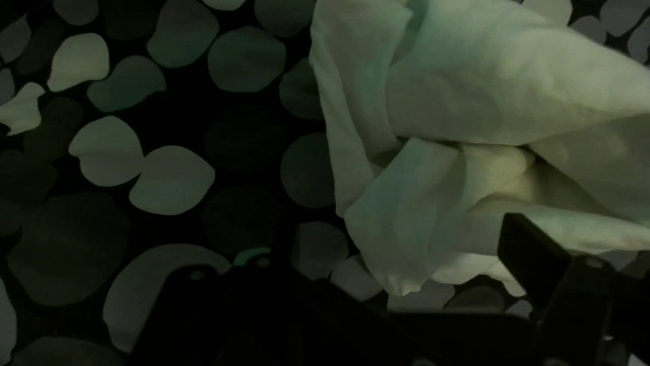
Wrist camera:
[request] does the spot at (593, 201) exceed 80 mm in distance from the camera
Return a boolean.
[reply] True
[request] Based on this photo, what's the distance between the white cloth seen at (467, 122) and the spot at (551, 114)? Answer in mm.
[reply] 37 mm.
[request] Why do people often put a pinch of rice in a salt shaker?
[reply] To absorb moisture and prevent clumping
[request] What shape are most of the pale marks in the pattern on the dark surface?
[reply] Roughly round blobs
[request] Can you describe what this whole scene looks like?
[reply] A crumpled pale cloth lies at the upper right on a black surface covered with grey, white and greenish spots. The dark parts of a gripper reach in along the bottom edge. The lighting is dim, with a slight green tint.
[request] What is the distance between the camera and the spot seen at (153, 173)? Answer in mm.
[reply] 251 mm.
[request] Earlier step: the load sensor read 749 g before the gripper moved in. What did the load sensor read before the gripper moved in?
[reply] 749 g
[request] From this vantage point, how far off is the white cloth seen at (467, 122)? Answer in mm.
[reply] 191 mm.
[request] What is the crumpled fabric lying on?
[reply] It is lying on a dark surface patterned with rounded spots.
